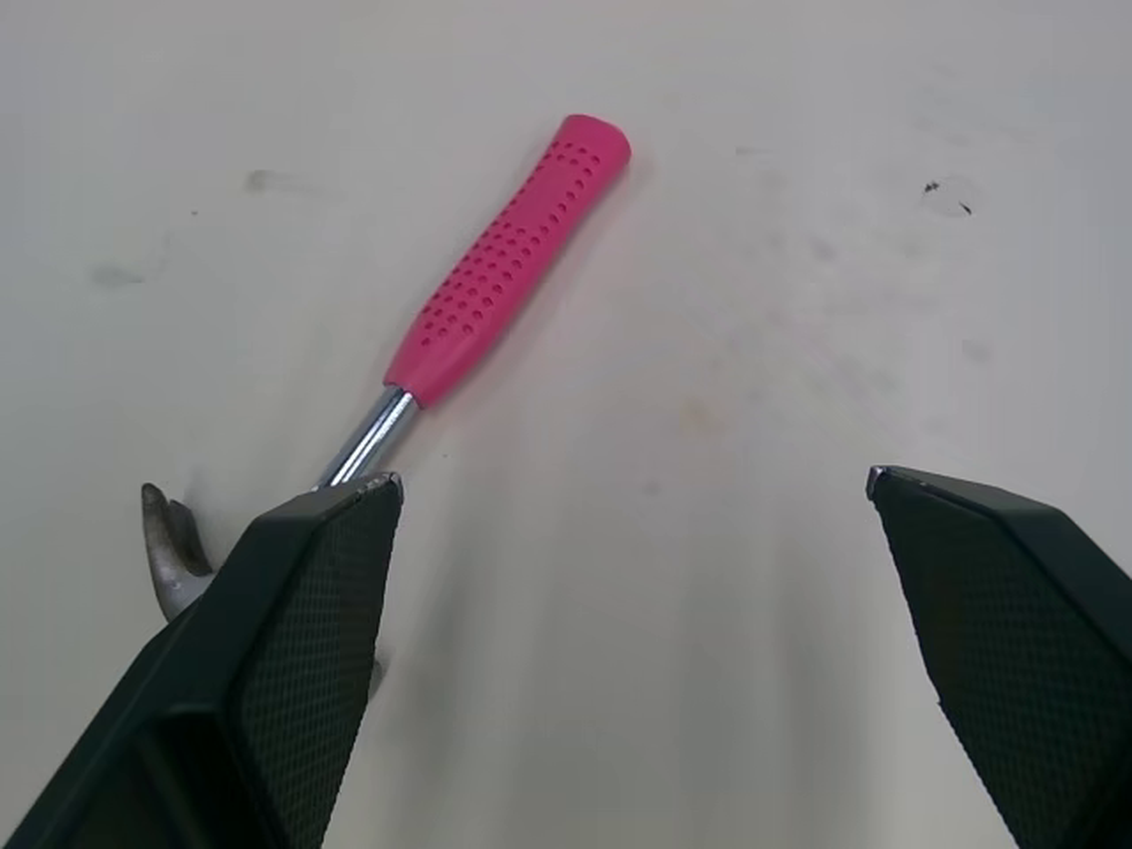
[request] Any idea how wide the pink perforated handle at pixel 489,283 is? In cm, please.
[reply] roughly 2.0 cm
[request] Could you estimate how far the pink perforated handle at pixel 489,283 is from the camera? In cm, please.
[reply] Close to 18.2 cm.
